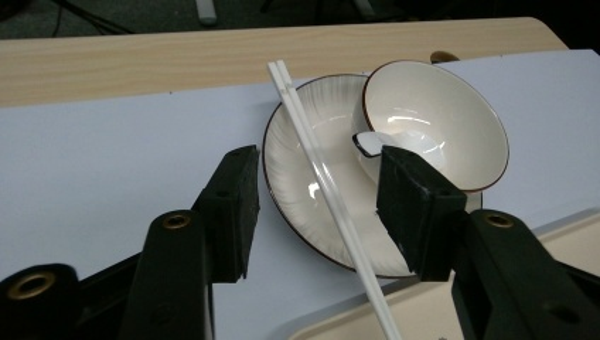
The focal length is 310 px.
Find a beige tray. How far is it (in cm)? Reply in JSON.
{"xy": [422, 306], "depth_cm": 22.5}
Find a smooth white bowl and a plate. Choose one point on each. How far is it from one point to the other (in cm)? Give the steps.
Smooth white bowl: pixel (423, 106), depth ≈ 26.6 cm
Plate: pixel (330, 95), depth ≈ 28.4 cm
Difference across the image ≈ 8.0 cm
Depth difference = 28.4 − 26.6 = 1.8 cm
Total distance = √(difference across the image² + depth difference²) = √(8.0² + 1.8²) = 8.2 cm
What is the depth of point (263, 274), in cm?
21.8
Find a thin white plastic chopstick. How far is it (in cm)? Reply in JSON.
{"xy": [278, 70], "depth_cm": 26.0}
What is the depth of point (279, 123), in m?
0.25
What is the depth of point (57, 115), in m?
0.24
